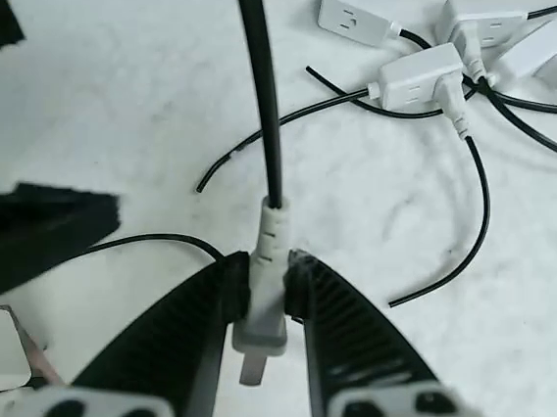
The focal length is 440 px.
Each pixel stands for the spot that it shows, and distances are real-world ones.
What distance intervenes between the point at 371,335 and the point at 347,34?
251 millimetres

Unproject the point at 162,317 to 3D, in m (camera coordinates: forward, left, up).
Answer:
(0.104, 0.027, -0.025)

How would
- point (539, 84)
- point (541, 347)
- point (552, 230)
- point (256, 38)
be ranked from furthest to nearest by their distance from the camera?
point (539, 84)
point (552, 230)
point (541, 347)
point (256, 38)

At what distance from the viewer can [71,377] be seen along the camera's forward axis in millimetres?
236

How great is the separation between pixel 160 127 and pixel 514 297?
234 mm

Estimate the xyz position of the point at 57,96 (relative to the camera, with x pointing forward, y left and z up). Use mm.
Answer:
(302, 150, 76)

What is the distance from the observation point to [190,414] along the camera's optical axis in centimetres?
7.9

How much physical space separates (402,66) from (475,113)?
0.06 m

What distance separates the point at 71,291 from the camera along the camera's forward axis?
252 millimetres

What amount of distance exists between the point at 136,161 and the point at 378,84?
158mm

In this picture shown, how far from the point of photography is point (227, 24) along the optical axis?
32.6 centimetres

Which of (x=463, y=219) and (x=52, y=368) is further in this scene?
(x=463, y=219)

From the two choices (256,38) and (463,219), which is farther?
(463,219)

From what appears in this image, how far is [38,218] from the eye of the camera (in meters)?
0.07

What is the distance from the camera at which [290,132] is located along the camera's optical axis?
288mm

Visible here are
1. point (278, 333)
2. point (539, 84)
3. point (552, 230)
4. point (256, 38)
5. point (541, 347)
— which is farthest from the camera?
point (539, 84)

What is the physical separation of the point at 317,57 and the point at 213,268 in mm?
223

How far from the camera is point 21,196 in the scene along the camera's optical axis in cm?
6.9

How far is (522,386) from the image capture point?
9.09 inches

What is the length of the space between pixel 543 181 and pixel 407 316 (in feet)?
0.39

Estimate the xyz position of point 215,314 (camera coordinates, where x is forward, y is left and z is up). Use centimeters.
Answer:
(10.7, 1.5, -2.5)

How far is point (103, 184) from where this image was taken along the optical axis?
0.28m

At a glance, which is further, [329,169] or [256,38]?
[329,169]
